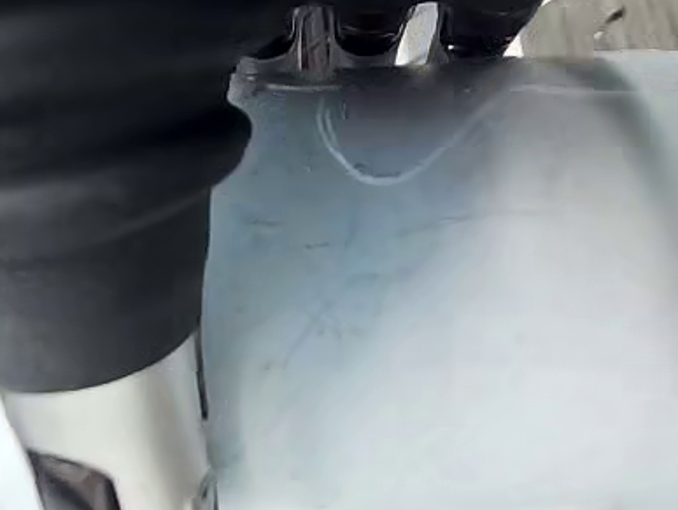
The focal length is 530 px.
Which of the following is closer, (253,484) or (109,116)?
(109,116)

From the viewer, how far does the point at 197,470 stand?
0.088 m

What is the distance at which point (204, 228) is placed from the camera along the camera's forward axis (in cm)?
6.9

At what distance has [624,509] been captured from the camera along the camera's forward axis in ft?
0.301

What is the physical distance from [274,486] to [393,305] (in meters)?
0.034

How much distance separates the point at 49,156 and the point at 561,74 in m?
0.078

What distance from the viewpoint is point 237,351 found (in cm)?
7.9

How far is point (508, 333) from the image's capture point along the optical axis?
3.23 inches

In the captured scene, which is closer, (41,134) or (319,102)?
(41,134)

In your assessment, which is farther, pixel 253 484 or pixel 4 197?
pixel 253 484

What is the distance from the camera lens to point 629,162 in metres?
0.086

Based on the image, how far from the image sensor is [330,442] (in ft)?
0.266

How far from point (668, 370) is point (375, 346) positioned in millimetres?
43

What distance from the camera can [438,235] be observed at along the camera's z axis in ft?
0.270

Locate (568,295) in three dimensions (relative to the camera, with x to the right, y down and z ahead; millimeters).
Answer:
(33, 6, 83)

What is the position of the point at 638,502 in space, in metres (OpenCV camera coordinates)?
(0.046, 0.039, 0.089)

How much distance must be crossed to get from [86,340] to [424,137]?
5.8 cm

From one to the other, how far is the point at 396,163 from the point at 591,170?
2.9 centimetres

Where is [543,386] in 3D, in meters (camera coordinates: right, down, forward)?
(0.030, 0.019, 0.083)

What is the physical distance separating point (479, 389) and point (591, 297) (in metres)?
0.021

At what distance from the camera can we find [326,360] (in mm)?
80
